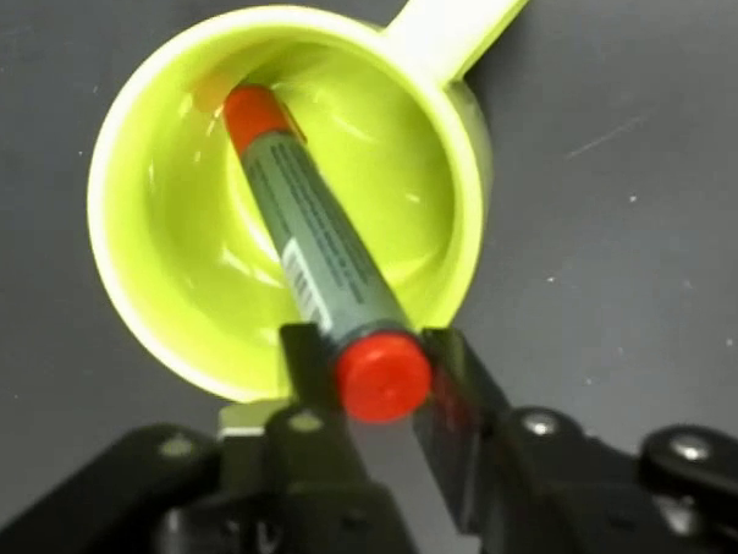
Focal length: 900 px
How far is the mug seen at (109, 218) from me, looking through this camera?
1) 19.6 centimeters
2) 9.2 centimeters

1

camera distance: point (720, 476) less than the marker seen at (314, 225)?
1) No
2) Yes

2

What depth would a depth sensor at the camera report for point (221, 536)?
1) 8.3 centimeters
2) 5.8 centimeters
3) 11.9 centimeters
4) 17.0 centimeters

3

